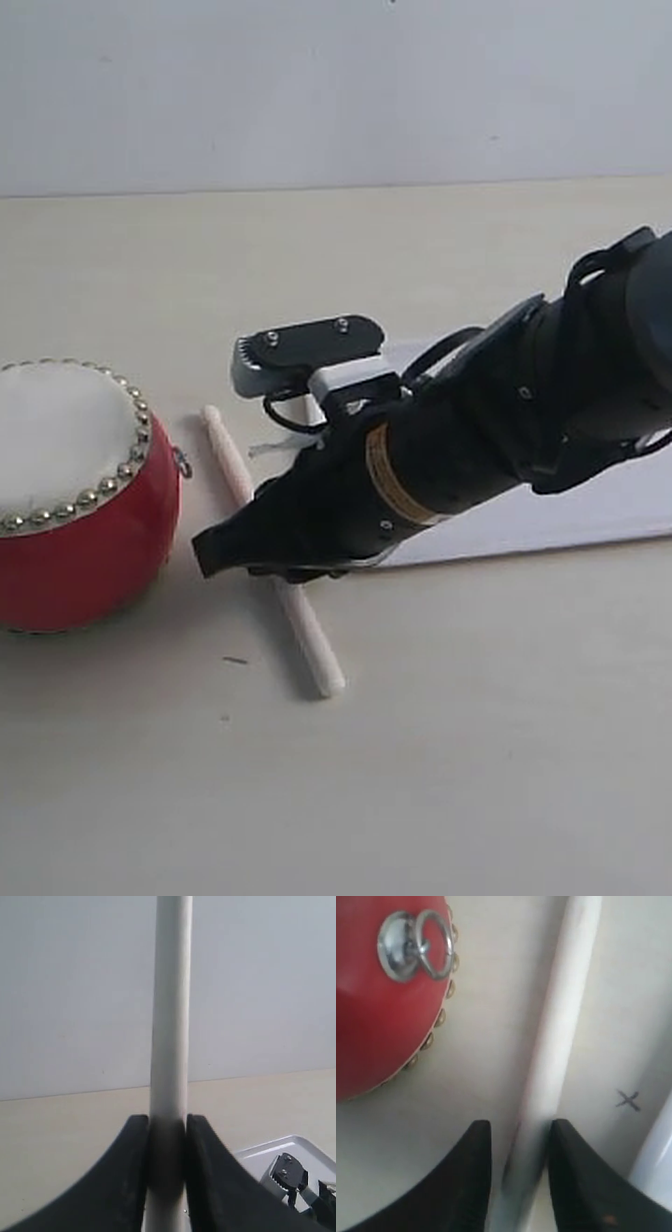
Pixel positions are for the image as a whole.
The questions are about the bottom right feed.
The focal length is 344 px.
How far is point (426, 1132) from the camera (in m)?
0.15
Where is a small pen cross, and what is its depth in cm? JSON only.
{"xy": [628, 1100], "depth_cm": 13.1}
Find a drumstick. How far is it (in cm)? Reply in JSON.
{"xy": [566, 1015], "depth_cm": 13.4}
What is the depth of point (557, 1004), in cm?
13.5
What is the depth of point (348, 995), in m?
0.09
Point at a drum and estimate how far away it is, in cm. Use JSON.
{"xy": [360, 1015], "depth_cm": 10.0}
